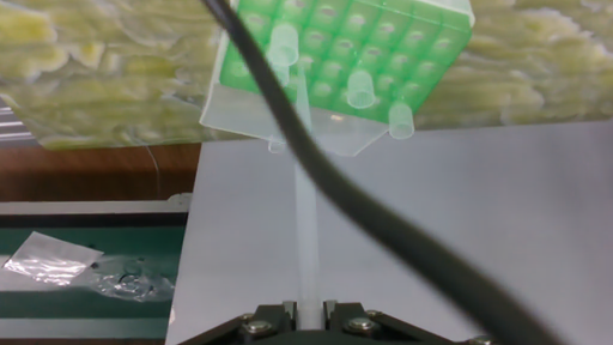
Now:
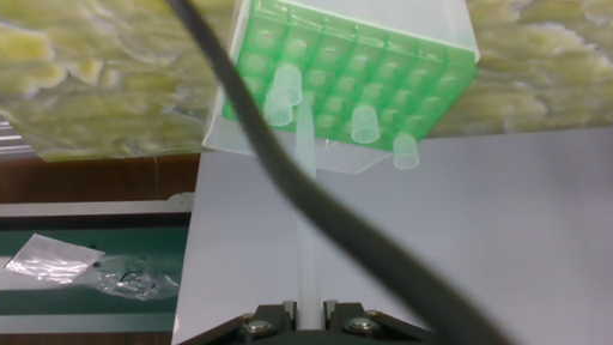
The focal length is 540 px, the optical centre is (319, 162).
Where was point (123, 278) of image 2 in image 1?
[121, 280]
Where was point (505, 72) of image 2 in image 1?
[503, 60]
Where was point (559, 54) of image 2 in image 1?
[555, 42]
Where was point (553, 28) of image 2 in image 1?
[549, 14]
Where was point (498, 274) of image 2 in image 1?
[497, 270]
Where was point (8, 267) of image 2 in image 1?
[7, 267]
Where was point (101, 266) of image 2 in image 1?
[99, 267]
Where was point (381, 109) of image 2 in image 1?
[377, 75]
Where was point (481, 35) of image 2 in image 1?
[478, 17]
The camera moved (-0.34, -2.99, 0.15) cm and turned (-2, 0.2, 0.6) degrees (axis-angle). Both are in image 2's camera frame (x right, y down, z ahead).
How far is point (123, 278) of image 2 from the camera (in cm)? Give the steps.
Same point in image 1: (121, 280)
Lens distortion: small
With the camera's turn undone = (121, 280) rotated by (2, -0.2, -0.6) degrees = (121, 263)
Parallax in y = 263 - 278 = -15 px
Pixels from centre = 263 - 162 = 101 px
Depth = (focal length × move down - pixels from centre × move ahead) / parallax = (540 × (-2.99) - 101 × 0.15) / (-15) = (-1614.6 - 15.15) / (-15) = -1629.75 / (-15) = 108.7 cm
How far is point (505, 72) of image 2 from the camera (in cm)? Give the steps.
Same point in image 1: (503, 60)
Lens distortion: small
With the camera's turn undone = (503, 60) rotated by (2, -0.2, -0.6) degrees = (501, 39)
Parallax in y = 39 - 72 = -33 px
Pixels from centre = 39 - 162 = -123 px
Depth = (focal length × move down - pixels from centre × move ahead) / parallax = (540 × (-2.99) - (-123) × 0.15) / (-33) = (-1614.6 - (-18.45)) / (-33) = -1596.15 / (-33) = 48.4 cm
